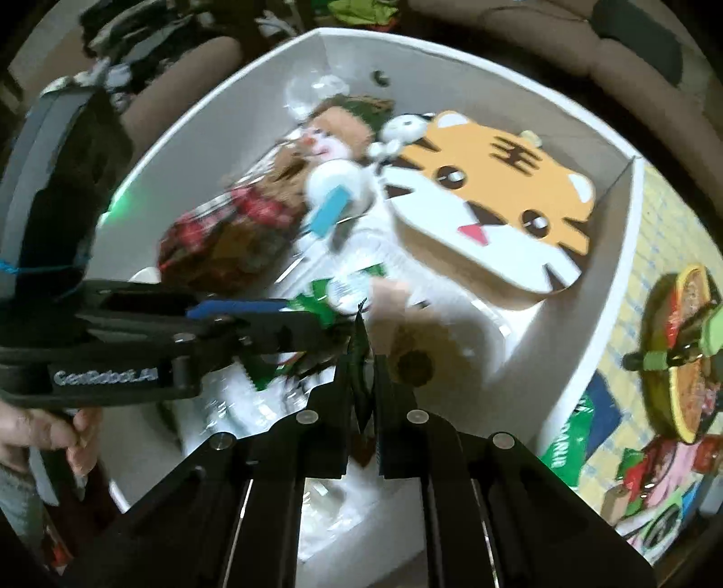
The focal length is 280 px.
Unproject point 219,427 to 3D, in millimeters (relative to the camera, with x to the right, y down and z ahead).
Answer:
(-111, 107, 182)

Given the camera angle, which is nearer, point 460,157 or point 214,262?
point 460,157

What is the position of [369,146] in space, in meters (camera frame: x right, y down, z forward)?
(0.008, -0.116, 0.201)

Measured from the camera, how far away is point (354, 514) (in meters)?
0.147

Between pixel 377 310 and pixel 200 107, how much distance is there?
233 millimetres

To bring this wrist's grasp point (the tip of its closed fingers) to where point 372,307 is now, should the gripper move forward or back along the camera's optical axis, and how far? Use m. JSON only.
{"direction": "forward", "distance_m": 0.051}

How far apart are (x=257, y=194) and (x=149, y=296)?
12.1 cm

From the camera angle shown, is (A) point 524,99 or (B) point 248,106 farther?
(B) point 248,106

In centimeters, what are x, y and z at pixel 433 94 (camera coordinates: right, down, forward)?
(6.0, -16.2, 18.1)

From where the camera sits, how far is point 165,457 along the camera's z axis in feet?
0.526

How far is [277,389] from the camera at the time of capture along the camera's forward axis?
0.184 metres

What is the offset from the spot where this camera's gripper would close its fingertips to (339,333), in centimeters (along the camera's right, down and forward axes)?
(-1.4, -1.0, 5.0)

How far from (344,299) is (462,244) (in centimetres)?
8.7

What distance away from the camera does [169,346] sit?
0.241 ft

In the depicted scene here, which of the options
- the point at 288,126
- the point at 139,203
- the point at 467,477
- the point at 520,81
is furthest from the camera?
the point at 288,126

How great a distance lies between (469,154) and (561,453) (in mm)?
201

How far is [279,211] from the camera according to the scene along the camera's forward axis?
0.209 m

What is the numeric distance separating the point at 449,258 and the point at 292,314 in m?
0.090

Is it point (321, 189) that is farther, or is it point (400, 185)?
point (321, 189)

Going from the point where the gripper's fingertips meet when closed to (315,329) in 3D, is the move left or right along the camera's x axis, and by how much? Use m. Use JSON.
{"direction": "left", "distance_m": 0.023}

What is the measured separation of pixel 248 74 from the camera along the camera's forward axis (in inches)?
7.36

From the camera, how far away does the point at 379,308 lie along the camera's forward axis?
180 mm

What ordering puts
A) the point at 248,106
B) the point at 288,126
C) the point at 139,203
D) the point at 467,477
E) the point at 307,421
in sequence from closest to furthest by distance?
the point at 467,477 < the point at 307,421 < the point at 139,203 < the point at 248,106 < the point at 288,126

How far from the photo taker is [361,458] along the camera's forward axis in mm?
160

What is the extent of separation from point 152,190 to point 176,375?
21.4cm

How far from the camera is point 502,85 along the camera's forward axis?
132 mm

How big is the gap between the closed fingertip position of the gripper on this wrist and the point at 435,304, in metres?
0.079
